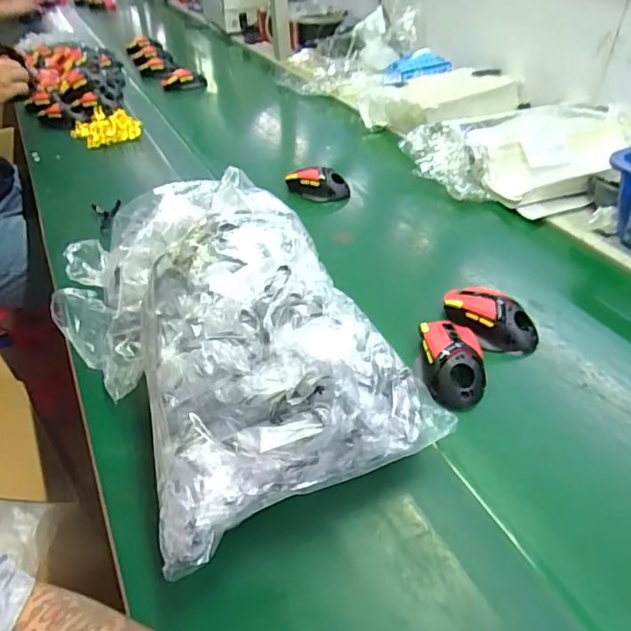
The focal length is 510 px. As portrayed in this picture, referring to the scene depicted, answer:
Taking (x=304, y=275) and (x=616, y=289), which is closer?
(x=304, y=275)

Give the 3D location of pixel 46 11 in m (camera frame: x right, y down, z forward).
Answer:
(-1.000, -1.132, 1.906)

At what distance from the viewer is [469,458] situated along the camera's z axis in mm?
500

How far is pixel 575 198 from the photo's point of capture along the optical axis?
80.3cm

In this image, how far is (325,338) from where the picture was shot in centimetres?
44.5

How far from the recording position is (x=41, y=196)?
36.71 inches

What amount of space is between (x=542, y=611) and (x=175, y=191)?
58.2cm

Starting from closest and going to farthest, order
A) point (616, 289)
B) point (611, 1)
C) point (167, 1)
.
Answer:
point (616, 289)
point (611, 1)
point (167, 1)

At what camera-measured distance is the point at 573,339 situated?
23.40 inches

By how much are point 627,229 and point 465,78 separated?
53.8 centimetres

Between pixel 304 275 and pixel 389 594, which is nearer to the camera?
pixel 389 594

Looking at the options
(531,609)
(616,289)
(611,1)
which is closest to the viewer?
(531,609)

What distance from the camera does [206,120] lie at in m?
1.193

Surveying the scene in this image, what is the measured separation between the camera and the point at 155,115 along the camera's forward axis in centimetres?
121.3

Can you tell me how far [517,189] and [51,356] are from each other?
1.295 metres

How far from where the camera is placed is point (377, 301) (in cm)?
123.5

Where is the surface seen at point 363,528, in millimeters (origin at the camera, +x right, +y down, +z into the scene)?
(42, 183, 440)

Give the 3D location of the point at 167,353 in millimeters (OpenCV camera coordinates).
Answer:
(-128, 33, 442)

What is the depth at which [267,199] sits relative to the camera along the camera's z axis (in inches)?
20.78

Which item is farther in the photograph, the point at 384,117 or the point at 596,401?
the point at 384,117

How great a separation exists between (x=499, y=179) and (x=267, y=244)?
1.676ft

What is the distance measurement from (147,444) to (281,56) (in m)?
1.237

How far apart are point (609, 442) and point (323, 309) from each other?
29.9 cm
